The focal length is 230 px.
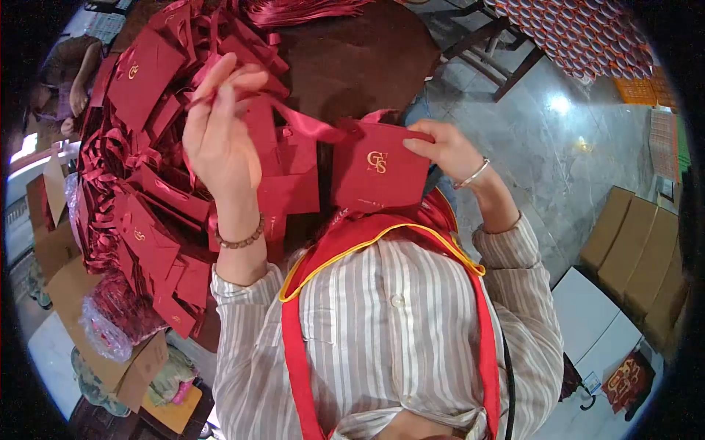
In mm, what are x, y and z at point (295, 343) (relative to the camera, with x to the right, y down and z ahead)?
(-48, 100, 165)

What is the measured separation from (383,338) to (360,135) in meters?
0.249

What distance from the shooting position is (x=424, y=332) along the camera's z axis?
0.156 m

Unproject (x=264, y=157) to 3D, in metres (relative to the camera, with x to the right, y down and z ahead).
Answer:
(-0.137, -0.101, 0.320)

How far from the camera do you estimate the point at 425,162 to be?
280mm

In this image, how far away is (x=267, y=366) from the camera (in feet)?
0.550

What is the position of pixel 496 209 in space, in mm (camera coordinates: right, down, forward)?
(185, -18, 249)

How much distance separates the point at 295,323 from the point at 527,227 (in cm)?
31.0

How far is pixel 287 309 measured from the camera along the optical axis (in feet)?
0.631

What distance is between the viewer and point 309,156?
0.320 metres

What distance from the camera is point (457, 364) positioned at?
0.140 meters

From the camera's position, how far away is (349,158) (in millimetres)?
313

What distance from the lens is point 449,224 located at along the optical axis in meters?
0.411

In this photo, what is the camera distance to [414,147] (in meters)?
0.263
